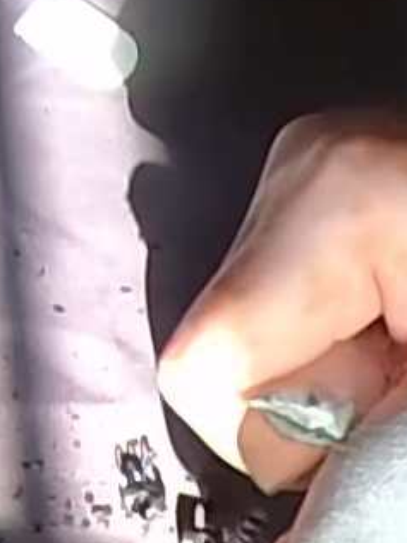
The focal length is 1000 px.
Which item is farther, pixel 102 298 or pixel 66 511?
pixel 102 298

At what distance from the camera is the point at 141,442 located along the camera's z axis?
0.961ft

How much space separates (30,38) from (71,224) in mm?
84

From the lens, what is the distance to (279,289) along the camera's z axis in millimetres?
164

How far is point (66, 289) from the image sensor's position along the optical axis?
0.319 metres

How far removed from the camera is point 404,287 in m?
0.166

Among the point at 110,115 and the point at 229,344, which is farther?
the point at 110,115

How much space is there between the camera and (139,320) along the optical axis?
0.315m

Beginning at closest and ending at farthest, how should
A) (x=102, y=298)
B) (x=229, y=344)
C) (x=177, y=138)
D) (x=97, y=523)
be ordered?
(x=229, y=344), (x=97, y=523), (x=102, y=298), (x=177, y=138)

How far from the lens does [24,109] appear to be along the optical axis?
0.359 m

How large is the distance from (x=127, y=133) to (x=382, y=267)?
201 millimetres

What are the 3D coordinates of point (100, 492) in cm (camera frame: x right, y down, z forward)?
(-3.0, 6.4, 28.7)

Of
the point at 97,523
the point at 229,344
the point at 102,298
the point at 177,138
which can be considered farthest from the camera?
the point at 177,138

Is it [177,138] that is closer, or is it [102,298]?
[102,298]

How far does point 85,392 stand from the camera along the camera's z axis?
30.2 centimetres

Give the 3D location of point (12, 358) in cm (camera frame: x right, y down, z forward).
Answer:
(-5.9, 2.7, 30.8)

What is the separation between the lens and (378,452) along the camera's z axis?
156mm

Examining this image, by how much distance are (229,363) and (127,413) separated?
13.8cm

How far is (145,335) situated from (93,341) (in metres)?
0.016

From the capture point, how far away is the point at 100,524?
0.922 feet

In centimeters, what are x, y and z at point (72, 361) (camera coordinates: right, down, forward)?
(-4.0, 2.8, 30.8)

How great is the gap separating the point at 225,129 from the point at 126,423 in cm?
12.0

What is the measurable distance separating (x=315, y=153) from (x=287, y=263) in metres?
0.022
